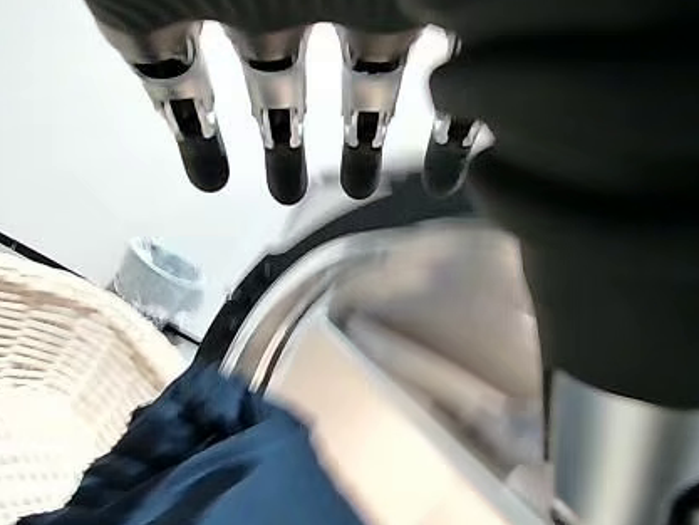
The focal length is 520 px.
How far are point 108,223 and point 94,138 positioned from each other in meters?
0.21

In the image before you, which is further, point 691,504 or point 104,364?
point 104,364

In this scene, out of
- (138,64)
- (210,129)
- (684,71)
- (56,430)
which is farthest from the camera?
(56,430)

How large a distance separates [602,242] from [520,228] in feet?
0.03

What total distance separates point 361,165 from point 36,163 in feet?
3.74

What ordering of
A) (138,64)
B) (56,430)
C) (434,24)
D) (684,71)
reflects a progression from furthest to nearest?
(56,430), (138,64), (434,24), (684,71)

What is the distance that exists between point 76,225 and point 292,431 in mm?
1204

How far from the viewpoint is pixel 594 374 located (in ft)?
0.24

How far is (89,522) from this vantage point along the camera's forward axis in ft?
0.43

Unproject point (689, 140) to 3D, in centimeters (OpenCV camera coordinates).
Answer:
(3.2, -1.1, 5.6)

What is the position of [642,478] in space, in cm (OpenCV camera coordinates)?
(4.2, 3.1, 7.6)

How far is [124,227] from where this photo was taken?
1.28 meters

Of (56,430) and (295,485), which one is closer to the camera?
(295,485)

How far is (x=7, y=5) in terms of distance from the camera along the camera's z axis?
94.5 cm

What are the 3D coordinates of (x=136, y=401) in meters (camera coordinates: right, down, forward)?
(-0.121, 0.078, 0.279)

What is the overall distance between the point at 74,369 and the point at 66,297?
1.71 inches

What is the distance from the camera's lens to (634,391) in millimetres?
71

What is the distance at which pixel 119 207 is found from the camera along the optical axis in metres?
1.26

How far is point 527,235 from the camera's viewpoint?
71mm

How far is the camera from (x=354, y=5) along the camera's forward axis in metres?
0.09

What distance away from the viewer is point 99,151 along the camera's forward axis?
116.6cm

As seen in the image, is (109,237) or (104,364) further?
(109,237)
